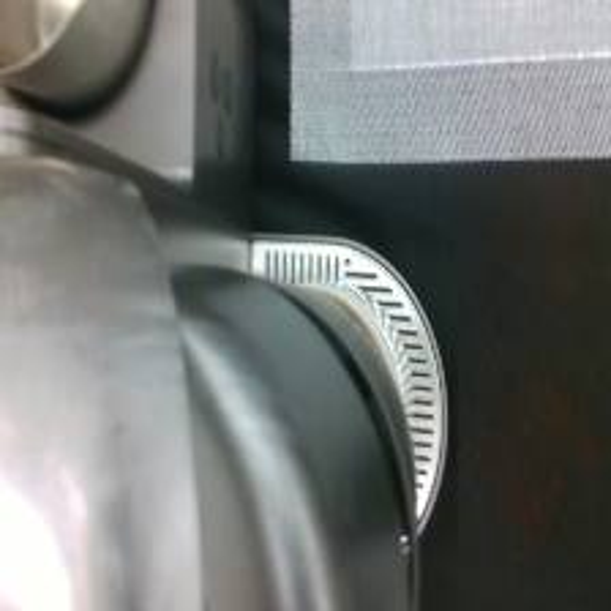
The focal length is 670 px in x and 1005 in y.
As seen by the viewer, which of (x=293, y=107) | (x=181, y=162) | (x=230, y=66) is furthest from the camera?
(x=293, y=107)

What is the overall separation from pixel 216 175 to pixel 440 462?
18.0 cm

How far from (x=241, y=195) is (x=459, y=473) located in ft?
0.605

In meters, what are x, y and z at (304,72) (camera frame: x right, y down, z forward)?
(-0.008, -0.106, 0.453)

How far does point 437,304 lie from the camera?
43.8 centimetres

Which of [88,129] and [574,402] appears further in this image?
[574,402]

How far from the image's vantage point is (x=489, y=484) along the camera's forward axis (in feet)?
1.421

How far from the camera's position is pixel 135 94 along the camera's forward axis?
329 mm

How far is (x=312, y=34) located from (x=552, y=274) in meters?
0.189

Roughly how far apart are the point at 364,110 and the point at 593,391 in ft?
0.620

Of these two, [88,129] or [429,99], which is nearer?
[88,129]

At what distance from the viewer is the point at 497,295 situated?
0.433m

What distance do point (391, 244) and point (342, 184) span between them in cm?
4.3

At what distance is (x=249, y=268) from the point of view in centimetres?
43.6

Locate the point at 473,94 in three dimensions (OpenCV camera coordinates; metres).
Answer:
(0.102, -0.092, 0.437)

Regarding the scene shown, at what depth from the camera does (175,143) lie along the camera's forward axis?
32.6 centimetres

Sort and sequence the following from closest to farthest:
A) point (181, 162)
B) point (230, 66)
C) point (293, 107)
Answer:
point (181, 162), point (230, 66), point (293, 107)

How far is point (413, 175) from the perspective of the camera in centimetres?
44.2

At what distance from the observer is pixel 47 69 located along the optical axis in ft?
0.970

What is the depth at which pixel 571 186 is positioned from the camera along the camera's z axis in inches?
16.79

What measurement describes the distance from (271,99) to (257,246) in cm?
7.1

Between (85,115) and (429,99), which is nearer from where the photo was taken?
(85,115)

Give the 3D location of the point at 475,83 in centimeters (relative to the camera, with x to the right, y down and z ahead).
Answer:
(10.4, -9.6, 43.6)
